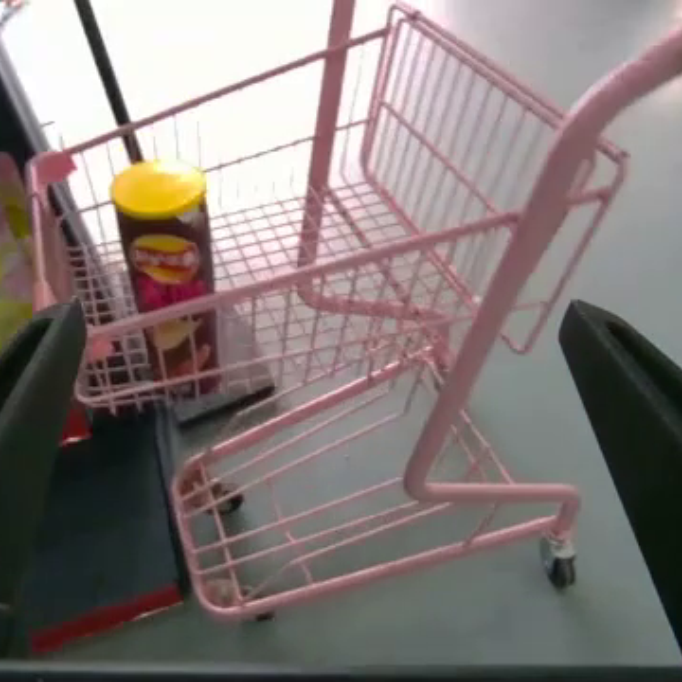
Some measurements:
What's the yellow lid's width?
about 6.7 cm
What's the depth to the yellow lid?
about 44.2 cm
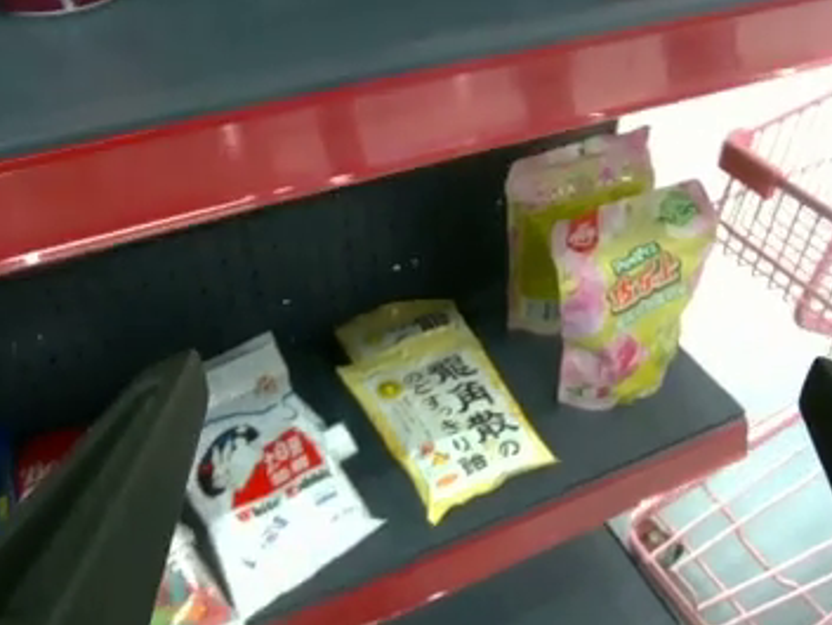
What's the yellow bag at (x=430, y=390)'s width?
about 13.1 cm
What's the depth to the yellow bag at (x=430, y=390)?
about 73.9 cm
